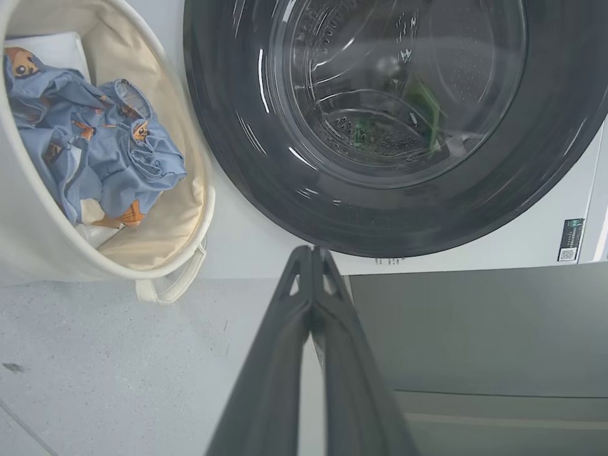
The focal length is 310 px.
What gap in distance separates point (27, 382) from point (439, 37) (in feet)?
2.31

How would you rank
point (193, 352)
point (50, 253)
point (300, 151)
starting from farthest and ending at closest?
1. point (193, 352)
2. point (300, 151)
3. point (50, 253)

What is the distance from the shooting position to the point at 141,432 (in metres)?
0.60

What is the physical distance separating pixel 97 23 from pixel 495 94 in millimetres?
494

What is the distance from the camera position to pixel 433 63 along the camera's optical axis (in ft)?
1.24

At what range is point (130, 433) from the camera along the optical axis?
0.58m

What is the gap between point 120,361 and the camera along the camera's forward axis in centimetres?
57.0

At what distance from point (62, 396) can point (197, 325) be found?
34.0cm

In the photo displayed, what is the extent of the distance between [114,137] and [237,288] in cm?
70.8

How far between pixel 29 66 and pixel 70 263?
0.18m

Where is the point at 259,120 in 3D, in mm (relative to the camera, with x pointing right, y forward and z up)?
(-61, 428, 149)

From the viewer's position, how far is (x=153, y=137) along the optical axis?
0.36m

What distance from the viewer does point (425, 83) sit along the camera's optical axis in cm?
38.9

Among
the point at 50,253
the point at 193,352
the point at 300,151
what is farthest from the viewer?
the point at 193,352

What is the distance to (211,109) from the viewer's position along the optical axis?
0.42 m

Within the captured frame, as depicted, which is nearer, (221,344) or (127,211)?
(127,211)

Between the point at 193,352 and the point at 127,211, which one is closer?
the point at 127,211

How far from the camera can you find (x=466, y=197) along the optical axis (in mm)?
402

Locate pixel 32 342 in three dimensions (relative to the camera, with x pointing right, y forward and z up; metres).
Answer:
(-0.375, 0.434, -0.158)

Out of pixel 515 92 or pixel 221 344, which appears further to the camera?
pixel 221 344

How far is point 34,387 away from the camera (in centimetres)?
43.0

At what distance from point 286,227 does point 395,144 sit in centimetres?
20.2

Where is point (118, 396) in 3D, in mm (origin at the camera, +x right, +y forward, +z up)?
(-328, 561, -299)
